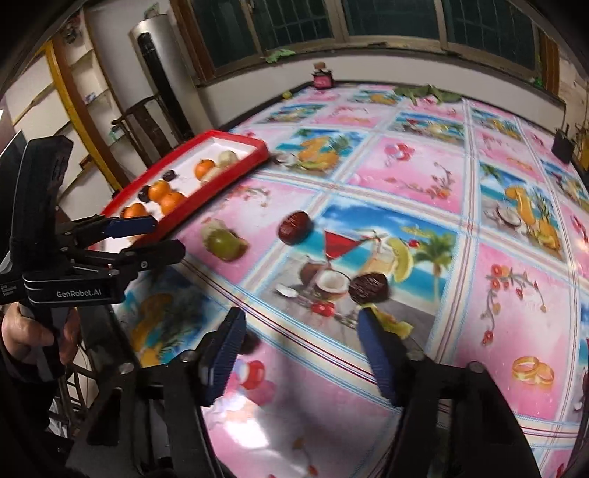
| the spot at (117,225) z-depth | 16.9 cm |
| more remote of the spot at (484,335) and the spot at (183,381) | The spot at (484,335) |
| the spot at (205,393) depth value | 6.3 cm |
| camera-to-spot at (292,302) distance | 16.1 cm |
